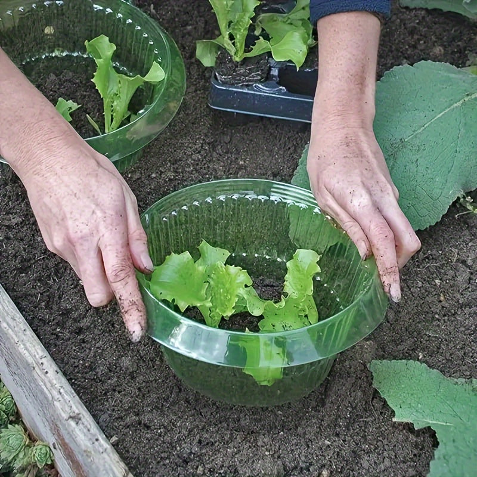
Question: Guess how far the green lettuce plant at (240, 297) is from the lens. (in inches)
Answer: 35.6 in

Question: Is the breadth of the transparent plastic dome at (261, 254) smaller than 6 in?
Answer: no

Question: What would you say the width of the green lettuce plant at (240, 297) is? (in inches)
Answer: 5.6 in

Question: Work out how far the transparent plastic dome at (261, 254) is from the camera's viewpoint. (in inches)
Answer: 38.5 in

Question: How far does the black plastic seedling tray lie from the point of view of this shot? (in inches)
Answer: 42.8 in

